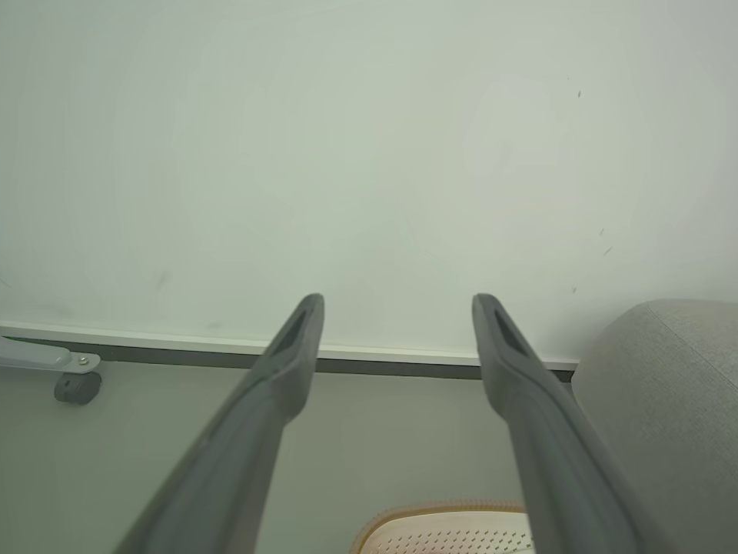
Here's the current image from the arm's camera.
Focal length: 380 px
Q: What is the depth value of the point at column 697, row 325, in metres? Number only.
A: 0.504
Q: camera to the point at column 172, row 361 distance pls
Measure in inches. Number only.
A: 27.4
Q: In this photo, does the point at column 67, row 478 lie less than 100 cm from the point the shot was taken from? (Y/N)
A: Y
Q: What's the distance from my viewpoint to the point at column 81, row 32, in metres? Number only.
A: 0.449
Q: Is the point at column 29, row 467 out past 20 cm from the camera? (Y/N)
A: Y
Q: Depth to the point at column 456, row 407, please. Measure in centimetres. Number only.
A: 73.1
